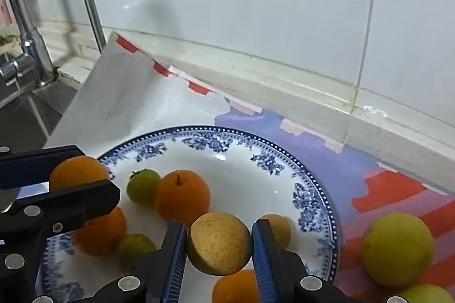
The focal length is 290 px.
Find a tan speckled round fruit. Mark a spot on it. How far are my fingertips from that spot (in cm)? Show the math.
Where the fingertips would meet: at (221, 230), depth ≈ 12.9 cm
Tan speckled round fruit: at (218, 239), depth ≈ 10.8 cm
Forward = object depth - fingertip depth = 10.8 - 12.9 = -2.1 cm
Right of the fingertips ≈ -0.1 cm
Down from the fingertips ≈ -0.2 cm
Straight-line distance = √(forward² + right² + down²) = √((-2.1)² + (-0.1)² + (-0.2)²) = 2.1 cm
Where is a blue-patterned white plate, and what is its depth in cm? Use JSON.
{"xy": [252, 177], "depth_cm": 23.6}
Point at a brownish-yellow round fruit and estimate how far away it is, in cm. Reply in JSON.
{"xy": [284, 229], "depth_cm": 18.1}
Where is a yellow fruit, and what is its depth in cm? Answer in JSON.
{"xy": [398, 246], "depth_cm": 14.1}
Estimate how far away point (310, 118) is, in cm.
26.0
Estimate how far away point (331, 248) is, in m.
0.18
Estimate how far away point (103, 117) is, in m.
0.28
